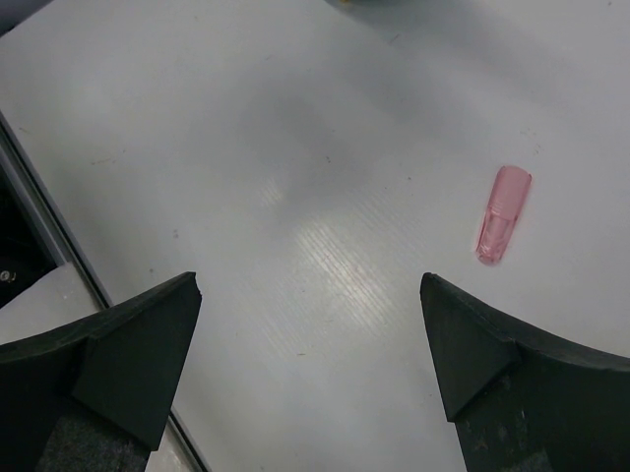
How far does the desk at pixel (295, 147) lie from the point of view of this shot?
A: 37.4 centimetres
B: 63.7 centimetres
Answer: A: 37.4 centimetres
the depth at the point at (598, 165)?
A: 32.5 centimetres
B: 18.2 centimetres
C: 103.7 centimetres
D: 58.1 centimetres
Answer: A: 32.5 centimetres
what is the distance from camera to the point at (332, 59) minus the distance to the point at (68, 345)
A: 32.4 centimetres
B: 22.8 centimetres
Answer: A: 32.4 centimetres
